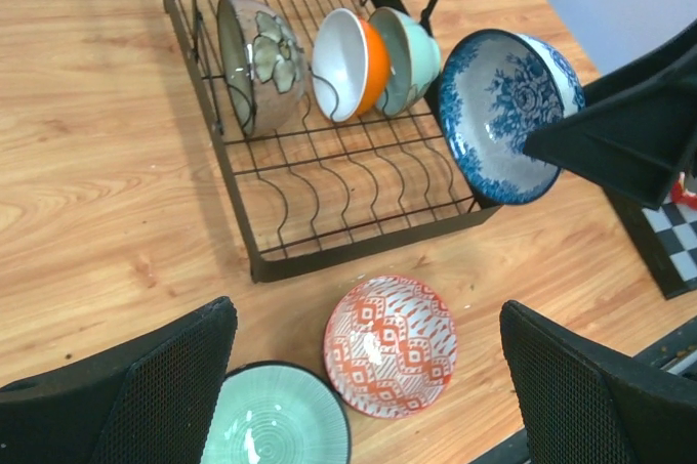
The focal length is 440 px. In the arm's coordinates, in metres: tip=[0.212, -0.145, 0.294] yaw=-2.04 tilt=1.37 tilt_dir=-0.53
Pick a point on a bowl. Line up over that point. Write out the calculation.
Bowl: pixel (388, 333)
Going straight down, the gripper lands at: (286, 400)
Error right in the picture ≈ 0.092 m
Error up in the picture ≈ 0.071 m
Picture right, in the arm's axes = (cos(yaw), sin(yaw)) = (cos(-2.04), sin(-2.04)) = (-0.452, -0.892)
Picture up, in the arm's axes = (-sin(yaw), cos(yaw)) = (0.892, -0.452)
Move = error right × picture right + error up × picture up = 0.092 × (-0.452, -0.892) + 0.071 × (0.892, -0.452) = (0.022, -0.114) m
New position = tip + move = (0.212, -0.145) + (0.022, -0.114) = (0.234, -0.259) m
Distance to move = √(0.022² + (-0.114)²) = 0.116 m
Lined up already (within 0.02 m)? 0.116 ≥ 0.02, so no
